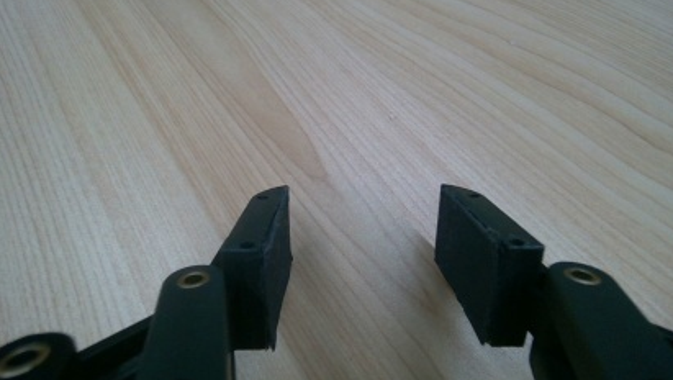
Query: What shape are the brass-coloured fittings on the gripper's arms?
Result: Round, like rings
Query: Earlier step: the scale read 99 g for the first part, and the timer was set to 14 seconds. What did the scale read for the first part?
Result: 99 g
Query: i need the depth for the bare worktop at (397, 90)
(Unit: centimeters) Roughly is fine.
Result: 15
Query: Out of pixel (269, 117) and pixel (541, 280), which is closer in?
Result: pixel (541, 280)
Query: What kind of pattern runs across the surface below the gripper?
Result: It has a pale wood-grain pattern of fine streaky lines.
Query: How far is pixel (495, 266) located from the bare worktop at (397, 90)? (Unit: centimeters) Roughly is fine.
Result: 10
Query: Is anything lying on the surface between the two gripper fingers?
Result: No, there is only bare surface between the gripper fingers.
